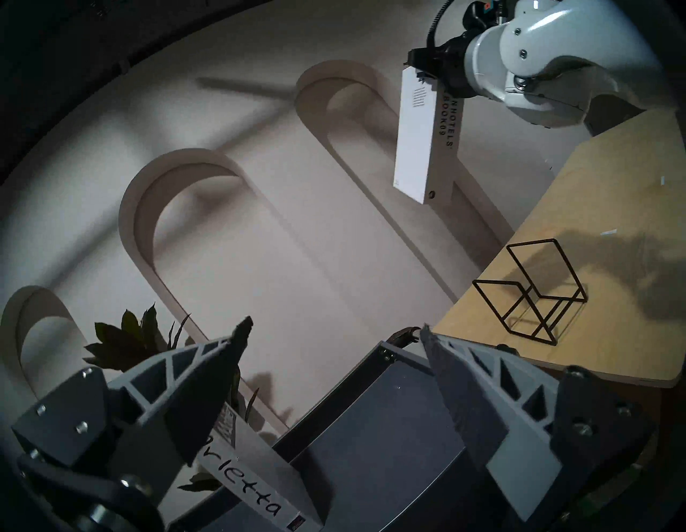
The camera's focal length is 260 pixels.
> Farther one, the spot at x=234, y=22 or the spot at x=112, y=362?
The spot at x=234, y=22.
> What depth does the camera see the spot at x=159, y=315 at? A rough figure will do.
1.3 m.
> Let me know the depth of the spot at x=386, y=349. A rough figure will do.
0.6 m.
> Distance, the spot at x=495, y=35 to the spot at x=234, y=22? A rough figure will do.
2.3 m.
